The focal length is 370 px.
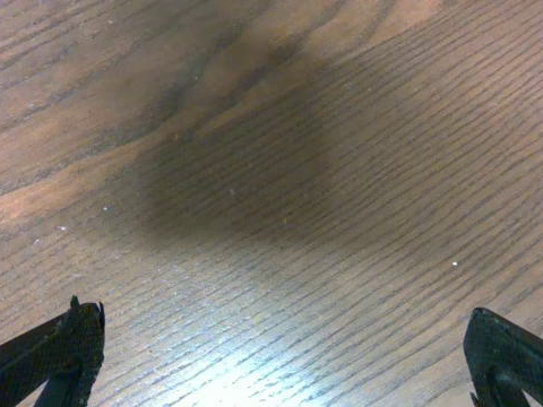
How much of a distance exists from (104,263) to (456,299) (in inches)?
6.60

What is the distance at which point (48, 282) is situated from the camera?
0.564 feet

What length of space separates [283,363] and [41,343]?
0.12 metres

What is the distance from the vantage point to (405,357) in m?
0.17

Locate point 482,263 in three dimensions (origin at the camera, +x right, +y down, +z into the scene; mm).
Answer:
(103, 30, 175)

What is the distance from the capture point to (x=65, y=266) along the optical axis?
0.566ft

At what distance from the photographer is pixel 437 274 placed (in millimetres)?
174

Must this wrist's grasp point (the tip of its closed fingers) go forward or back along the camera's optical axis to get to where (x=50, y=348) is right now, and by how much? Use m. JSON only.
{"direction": "back", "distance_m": 0.019}

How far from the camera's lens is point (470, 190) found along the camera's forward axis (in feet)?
0.58

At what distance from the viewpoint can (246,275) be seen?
17.3 cm

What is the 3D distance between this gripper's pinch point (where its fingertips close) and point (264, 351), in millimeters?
83

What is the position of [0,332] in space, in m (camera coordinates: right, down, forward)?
(-0.123, 0.059, 0.170)

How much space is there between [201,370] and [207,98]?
12.8 cm

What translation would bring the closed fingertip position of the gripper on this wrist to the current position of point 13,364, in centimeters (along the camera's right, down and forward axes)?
(-4.9, -0.6, -2.8)

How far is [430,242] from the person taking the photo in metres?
0.18

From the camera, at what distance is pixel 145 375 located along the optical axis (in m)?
0.17

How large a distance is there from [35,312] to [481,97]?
0.24 meters

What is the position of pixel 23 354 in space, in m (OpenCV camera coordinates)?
(-0.046, 0.028, 0.069)

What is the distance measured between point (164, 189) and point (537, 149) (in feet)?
0.61

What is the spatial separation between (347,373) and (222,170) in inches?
4.43

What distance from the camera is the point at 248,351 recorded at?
0.17 m

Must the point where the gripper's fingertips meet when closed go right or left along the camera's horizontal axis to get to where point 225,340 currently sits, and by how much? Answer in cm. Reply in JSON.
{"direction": "left", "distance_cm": 2.4}
